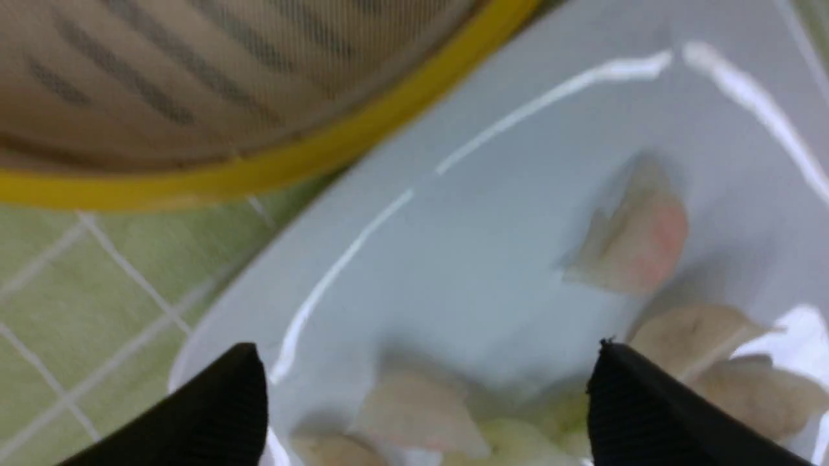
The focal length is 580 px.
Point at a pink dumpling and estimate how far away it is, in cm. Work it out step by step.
Pixel: (642, 243)
Edges: (608, 290), (669, 178)
Apparent size = √((669 - 608)² + (290 - 178)²) = 128 px
True size ≈ 4.2 cm
Distance from the camera = focal length × true size / apparent size = 580 × 4.2 / 128 = 19.0 cm
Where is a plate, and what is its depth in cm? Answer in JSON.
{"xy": [492, 259], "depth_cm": 19.4}
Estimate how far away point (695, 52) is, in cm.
19.0
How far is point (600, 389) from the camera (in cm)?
11.2
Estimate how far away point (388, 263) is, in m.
0.191
